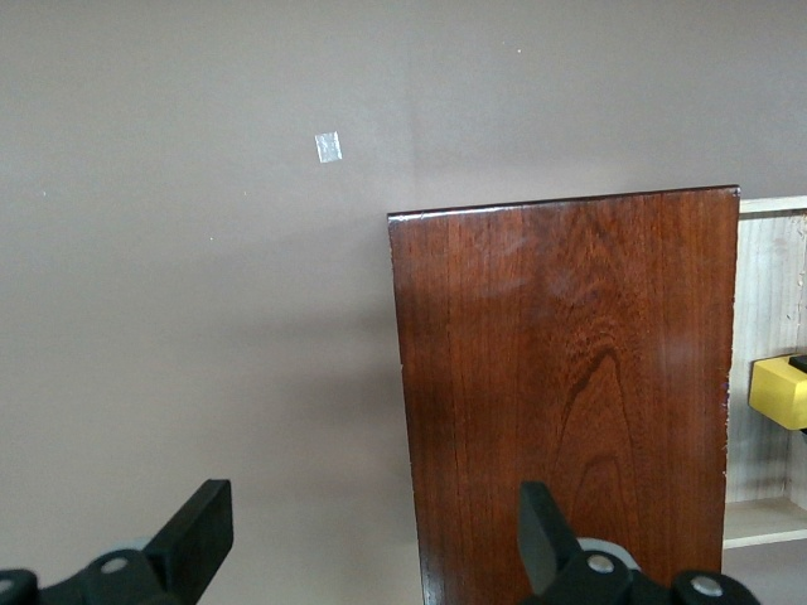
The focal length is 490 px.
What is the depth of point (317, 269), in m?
0.56
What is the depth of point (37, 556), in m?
0.62
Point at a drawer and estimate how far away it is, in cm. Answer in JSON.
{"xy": [767, 252], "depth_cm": 45.9}
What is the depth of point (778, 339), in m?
0.48
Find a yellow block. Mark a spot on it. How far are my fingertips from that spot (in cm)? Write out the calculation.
Where the fingertips would meet: at (376, 492), depth ≈ 16.4 cm
Yellow block: at (781, 391), depth ≈ 44.7 cm
Forward = object depth - fingertip depth = 44.7 - 16.4 = 28.3 cm
Right of the fingertips ≈ 35.5 cm
Down from the fingertips ≈ 1.5 cm
Distance = √(forward² + right² + down²) = √(28.3² + 35.5² + 1.5²) = 45.4 cm
